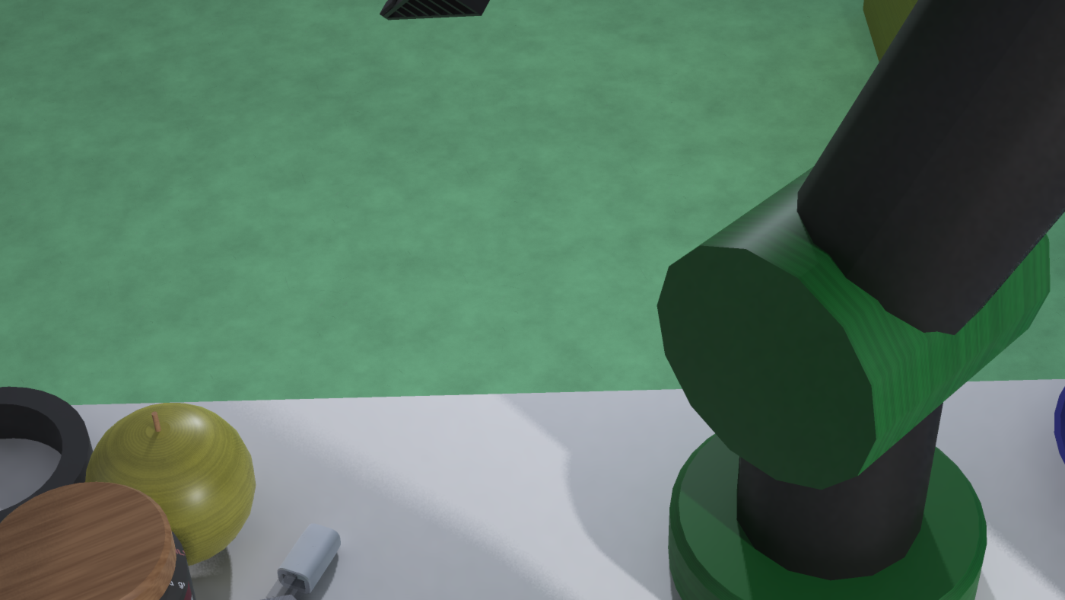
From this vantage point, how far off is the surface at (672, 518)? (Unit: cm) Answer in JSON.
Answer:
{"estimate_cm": 77}
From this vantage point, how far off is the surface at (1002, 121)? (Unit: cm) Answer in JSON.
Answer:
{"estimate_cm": 54}
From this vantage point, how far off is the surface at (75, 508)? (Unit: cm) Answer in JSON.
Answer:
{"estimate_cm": 66}
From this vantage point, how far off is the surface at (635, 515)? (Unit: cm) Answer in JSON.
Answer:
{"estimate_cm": 81}
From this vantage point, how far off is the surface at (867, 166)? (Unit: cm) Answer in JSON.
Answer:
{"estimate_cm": 59}
